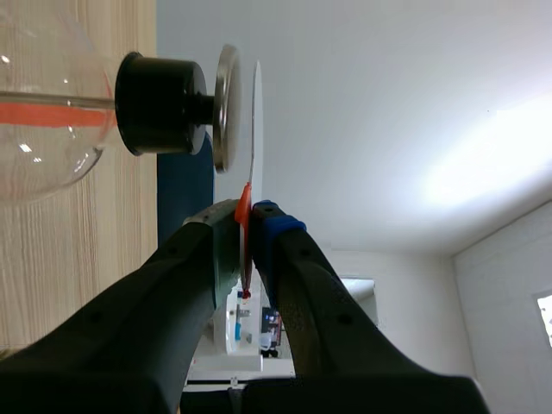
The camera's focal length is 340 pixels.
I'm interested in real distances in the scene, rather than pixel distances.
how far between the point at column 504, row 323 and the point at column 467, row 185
Just about 1.015 m.
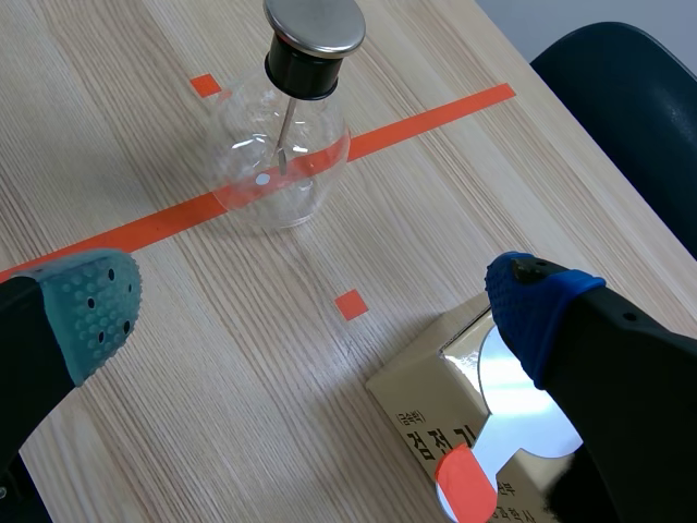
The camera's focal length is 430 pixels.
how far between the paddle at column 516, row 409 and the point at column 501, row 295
Just about 0.119 m.
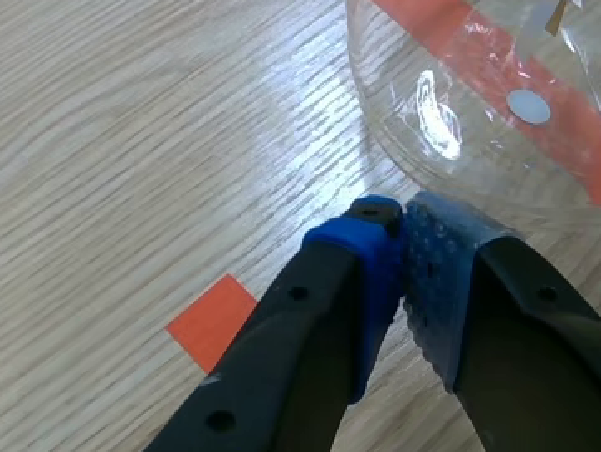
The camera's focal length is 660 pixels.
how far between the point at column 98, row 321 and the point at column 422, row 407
Just about 0.079 m.
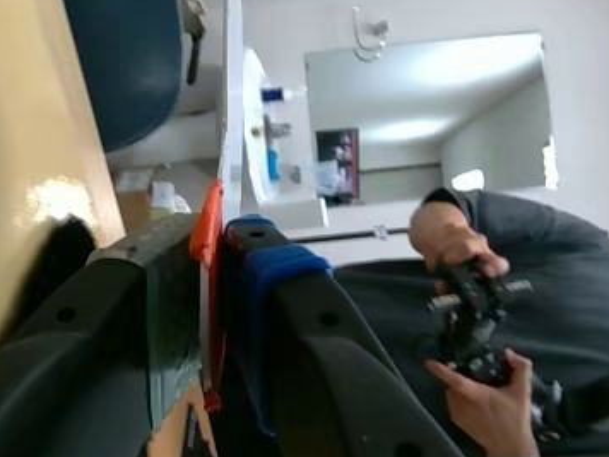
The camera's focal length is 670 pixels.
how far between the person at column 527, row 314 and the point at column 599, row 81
Just about 1.683 m.
